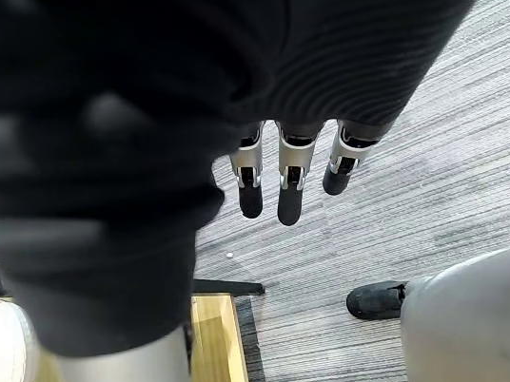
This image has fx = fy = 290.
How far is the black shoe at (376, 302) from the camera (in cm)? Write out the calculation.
Actual size ≈ 6.4 cm
Edge pixels: (376, 283), (376, 319)
Size in pixels = 319 − 283 = 36 px
Distance = focal length × actual size / size in pixels = 290 × 6.4 / 36 = 51.6 cm
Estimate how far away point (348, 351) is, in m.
0.54
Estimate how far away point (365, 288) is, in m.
0.53
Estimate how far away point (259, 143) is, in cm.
11.5
